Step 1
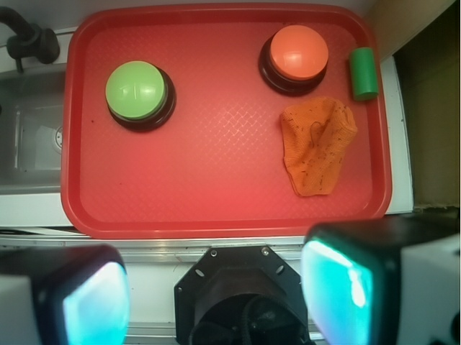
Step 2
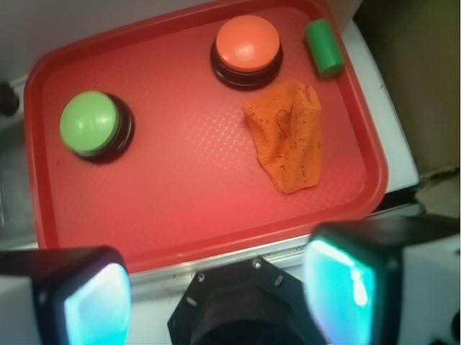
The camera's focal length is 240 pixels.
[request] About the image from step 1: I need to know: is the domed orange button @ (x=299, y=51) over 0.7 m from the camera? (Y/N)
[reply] N
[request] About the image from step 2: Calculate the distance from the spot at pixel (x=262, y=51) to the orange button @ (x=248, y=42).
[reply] 0.020 m
